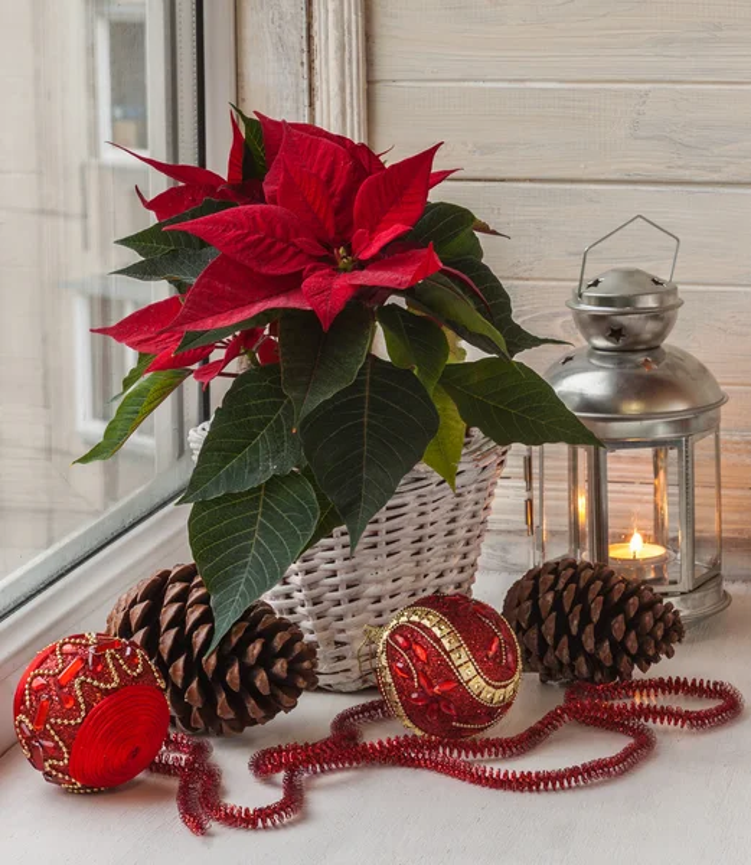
Q1. From the silver lantern at pixel column 640, row 441, how far is the white wicker basket at pixel column 388, row 560? Measure in cm.
A1. 20.2

Q2. Need the silver lantern's length. Measure in cm.
A2. 24.4

Q3. What does the round red bauble at pixel column 91, row 712 measure across? Measure in cm.
A3. 7.7

